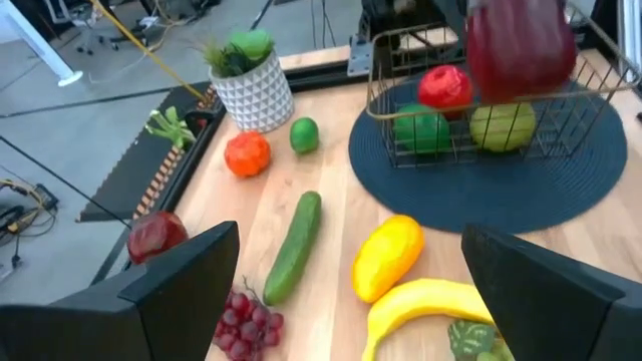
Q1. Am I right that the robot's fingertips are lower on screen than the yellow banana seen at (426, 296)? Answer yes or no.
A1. No

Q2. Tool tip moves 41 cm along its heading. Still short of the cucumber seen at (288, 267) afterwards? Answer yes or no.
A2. No

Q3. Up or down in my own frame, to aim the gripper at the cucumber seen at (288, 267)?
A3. down

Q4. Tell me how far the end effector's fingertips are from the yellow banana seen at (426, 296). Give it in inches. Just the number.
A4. 10.0

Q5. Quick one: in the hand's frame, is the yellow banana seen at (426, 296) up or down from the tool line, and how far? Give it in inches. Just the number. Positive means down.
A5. 6.4

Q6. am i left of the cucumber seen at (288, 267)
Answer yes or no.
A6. No

